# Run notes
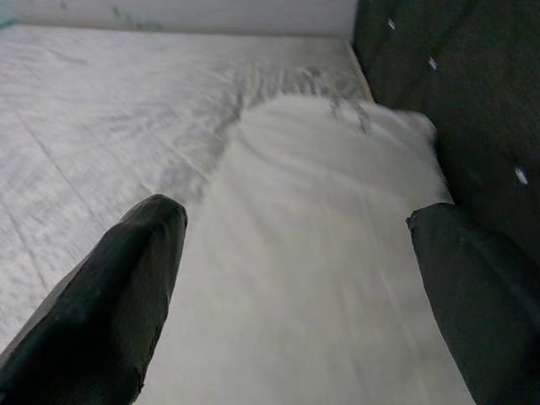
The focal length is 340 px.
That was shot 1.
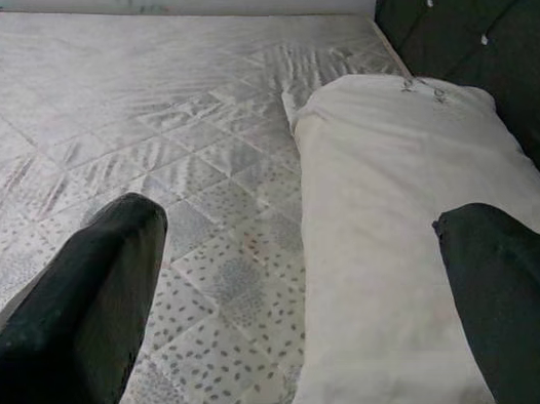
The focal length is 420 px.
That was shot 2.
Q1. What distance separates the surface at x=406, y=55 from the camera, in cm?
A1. roughly 108.0 cm

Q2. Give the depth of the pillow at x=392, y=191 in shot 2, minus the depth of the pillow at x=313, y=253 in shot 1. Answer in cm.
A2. 17.2 cm

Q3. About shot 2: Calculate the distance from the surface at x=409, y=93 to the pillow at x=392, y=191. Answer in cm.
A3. roughly 25.5 cm

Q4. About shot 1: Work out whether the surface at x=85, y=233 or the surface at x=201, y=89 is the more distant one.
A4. the surface at x=201, y=89

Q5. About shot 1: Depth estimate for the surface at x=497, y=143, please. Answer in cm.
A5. roughly 39.6 cm

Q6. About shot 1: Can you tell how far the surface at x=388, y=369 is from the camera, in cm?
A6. roughly 22.9 cm

